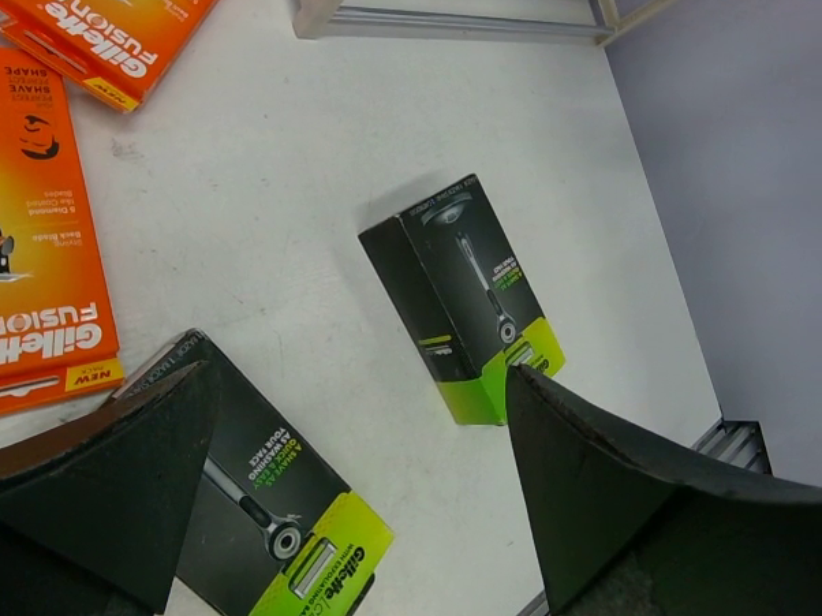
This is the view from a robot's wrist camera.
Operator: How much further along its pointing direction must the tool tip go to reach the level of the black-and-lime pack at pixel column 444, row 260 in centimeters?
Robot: 20.4 centimeters
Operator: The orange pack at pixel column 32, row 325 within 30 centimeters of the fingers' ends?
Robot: Yes
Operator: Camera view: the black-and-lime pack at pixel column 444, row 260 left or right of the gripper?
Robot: Right
